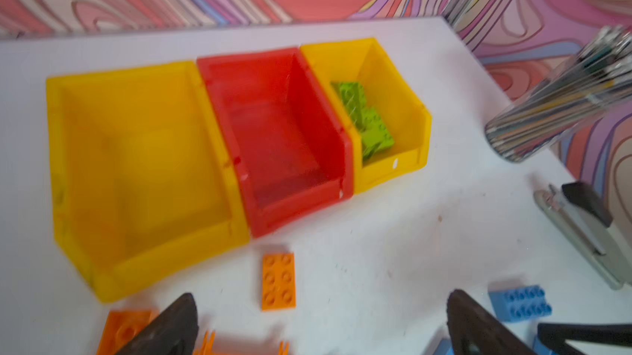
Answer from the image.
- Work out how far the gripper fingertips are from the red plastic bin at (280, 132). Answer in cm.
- 26.8 cm, roughly.
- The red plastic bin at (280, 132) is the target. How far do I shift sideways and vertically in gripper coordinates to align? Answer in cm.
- The gripper should go 4.8 cm to the left and 2.7 cm down.
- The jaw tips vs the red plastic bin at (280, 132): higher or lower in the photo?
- In the photo, the jaw tips appear lower than the red plastic bin at (280, 132).
